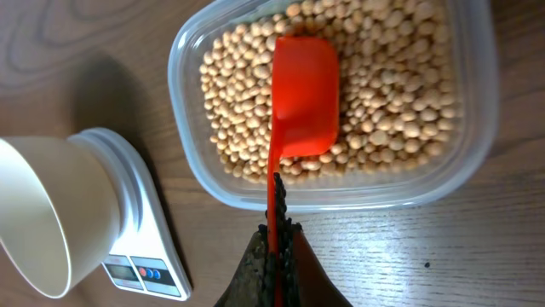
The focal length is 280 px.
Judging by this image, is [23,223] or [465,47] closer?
[465,47]

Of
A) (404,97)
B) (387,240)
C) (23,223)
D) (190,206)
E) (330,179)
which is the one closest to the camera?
(404,97)

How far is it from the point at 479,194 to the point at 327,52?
0.13 m

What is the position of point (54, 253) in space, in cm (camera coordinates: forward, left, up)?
(32.2, 25.3, -12.0)

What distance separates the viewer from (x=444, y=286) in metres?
0.19

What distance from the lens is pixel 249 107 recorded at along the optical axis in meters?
0.16

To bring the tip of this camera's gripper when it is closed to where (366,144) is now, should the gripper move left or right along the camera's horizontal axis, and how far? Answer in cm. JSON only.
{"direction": "right", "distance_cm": 4.9}

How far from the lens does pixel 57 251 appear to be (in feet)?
1.06

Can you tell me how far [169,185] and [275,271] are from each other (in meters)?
0.26

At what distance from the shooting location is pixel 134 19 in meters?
0.27

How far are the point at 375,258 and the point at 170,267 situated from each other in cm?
22.2

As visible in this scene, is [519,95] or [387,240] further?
[387,240]

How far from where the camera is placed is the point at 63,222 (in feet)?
0.74

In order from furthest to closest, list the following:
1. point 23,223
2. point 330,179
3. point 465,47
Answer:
point 23,223 → point 330,179 → point 465,47

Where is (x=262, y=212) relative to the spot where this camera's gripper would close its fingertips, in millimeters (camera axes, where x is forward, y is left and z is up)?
(157, 6, -20)

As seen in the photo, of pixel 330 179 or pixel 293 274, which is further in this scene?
pixel 330 179

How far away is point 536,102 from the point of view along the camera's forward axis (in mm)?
146

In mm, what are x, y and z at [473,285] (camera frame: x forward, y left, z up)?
(181, -135, -88)

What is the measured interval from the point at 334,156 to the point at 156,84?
0.21 m

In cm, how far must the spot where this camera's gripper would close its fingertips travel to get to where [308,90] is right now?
7.2

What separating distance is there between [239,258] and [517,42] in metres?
0.27

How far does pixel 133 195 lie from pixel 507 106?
31.7cm

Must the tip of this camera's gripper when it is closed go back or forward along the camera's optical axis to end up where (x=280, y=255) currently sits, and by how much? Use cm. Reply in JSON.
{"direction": "back", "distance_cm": 2.0}

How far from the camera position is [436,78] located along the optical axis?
11.8 cm

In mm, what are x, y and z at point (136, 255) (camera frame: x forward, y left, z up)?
(336, 163, -126)

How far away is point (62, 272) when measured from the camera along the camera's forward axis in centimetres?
30.3

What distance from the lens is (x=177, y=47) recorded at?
0.16 metres
